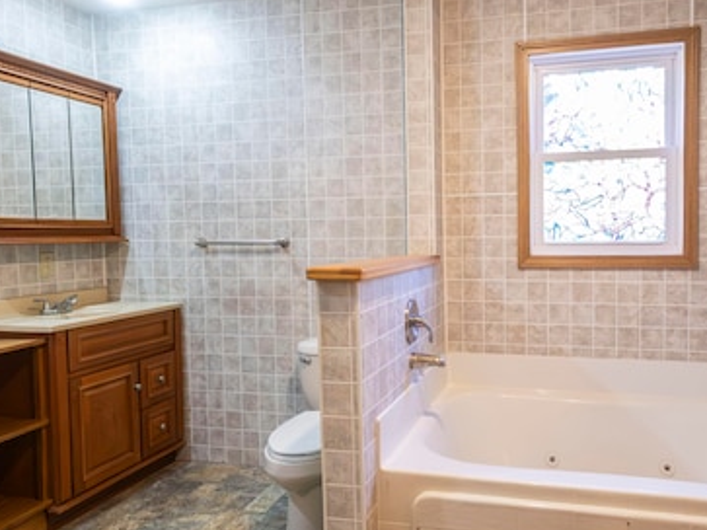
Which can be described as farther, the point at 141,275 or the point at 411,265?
the point at 141,275

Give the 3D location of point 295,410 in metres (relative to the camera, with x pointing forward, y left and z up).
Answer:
(2.91, 0.28, -0.74)

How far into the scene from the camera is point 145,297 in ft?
10.4

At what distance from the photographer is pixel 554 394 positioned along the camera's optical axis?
7.79 ft

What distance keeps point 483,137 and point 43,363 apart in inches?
81.4

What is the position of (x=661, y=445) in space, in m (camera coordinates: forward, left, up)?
(2.14, -1.29, -0.76)

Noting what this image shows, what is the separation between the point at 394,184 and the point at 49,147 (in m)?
1.62

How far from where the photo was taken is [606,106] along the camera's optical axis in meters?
2.32

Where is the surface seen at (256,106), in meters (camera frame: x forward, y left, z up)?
(2.89, 0.47, 0.81)

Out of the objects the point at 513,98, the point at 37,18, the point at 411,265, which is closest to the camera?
the point at 411,265

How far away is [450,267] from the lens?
2561mm

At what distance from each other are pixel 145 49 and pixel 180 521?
7.61ft

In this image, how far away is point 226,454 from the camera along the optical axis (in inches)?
120

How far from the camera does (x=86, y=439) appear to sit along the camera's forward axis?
101 inches

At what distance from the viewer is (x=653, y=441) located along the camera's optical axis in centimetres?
216

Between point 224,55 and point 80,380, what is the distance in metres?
1.67

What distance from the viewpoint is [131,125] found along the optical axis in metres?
3.13

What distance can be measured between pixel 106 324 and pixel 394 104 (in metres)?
1.65

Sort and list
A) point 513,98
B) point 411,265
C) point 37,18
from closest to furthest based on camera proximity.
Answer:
point 411,265 < point 513,98 < point 37,18

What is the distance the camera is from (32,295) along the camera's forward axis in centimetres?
290

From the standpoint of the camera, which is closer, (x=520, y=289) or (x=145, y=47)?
(x=520, y=289)

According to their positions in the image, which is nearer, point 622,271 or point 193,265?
point 622,271

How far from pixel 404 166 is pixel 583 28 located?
101 cm
